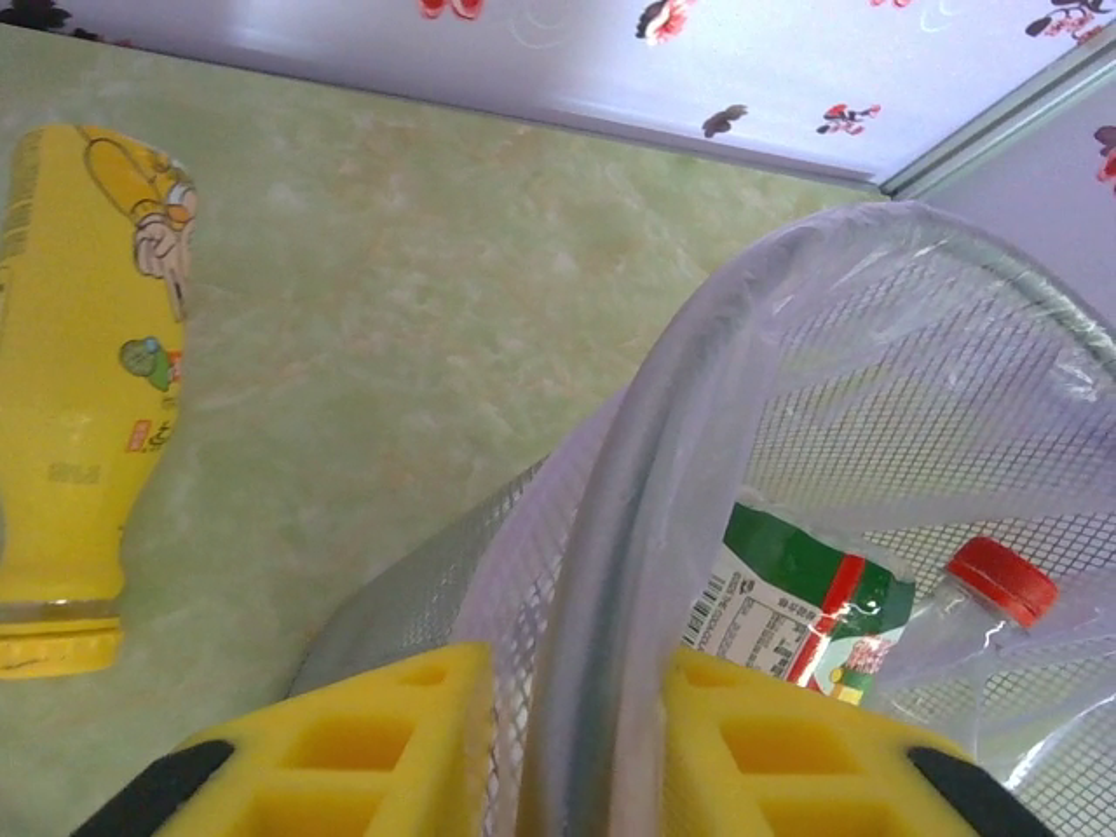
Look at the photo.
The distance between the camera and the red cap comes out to 9.0 in.
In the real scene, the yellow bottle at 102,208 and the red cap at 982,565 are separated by 13.7 in, point to point.
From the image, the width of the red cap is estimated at 0.7 in.
